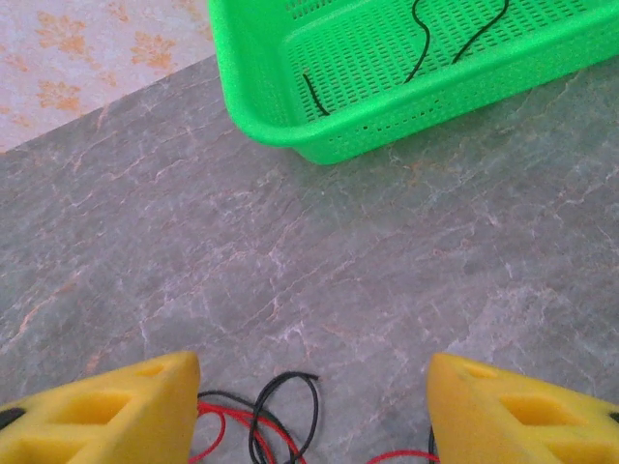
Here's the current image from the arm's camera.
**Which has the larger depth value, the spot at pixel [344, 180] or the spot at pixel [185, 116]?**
The spot at pixel [185, 116].

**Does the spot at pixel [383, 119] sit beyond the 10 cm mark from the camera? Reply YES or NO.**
YES.

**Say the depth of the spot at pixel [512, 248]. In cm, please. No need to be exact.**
29 cm.

